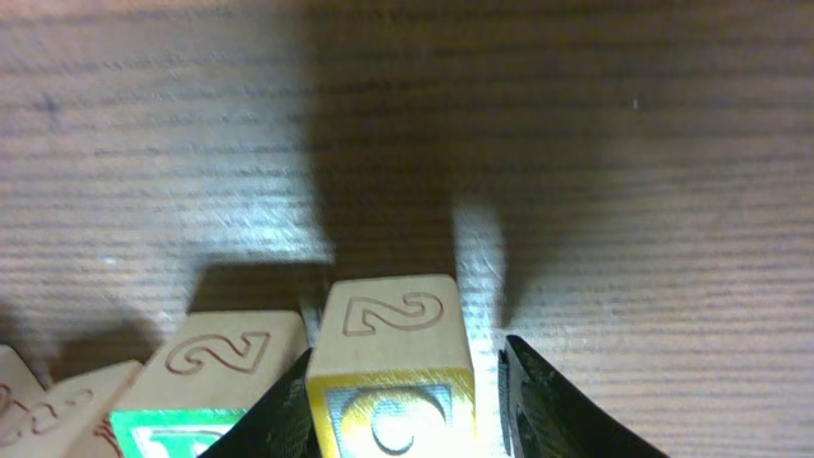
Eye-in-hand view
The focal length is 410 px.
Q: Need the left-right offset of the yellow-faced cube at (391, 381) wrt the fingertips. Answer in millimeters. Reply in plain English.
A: From here, 2 mm left.
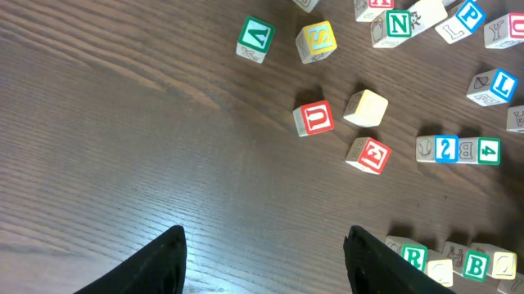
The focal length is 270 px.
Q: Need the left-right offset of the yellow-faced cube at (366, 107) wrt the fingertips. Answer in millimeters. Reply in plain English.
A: From here, 106 mm right.
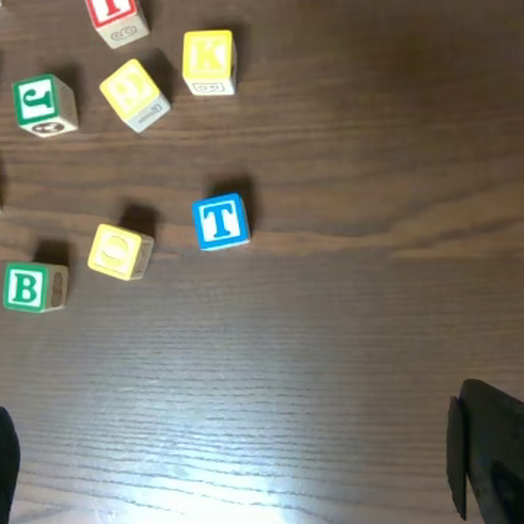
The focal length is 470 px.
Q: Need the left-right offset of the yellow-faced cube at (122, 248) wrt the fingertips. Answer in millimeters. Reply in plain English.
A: From here, 63 mm left.
